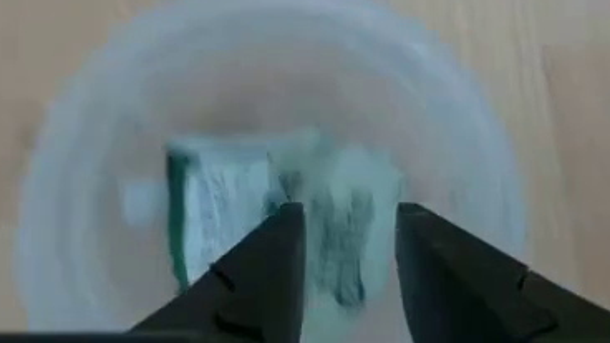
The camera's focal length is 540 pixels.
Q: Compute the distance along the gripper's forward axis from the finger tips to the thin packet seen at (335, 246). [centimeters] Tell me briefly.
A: Approx. 3.5 centimetres.
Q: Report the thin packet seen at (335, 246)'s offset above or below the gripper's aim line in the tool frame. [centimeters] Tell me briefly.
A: Go 2.8 centimetres down.
